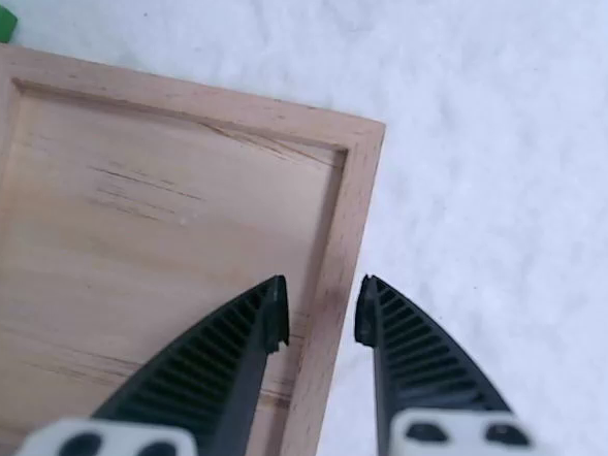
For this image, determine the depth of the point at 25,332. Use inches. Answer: 5.5
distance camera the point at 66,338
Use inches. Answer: 5.5
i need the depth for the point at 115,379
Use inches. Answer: 5.5
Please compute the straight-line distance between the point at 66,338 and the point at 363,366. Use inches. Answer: 3.5
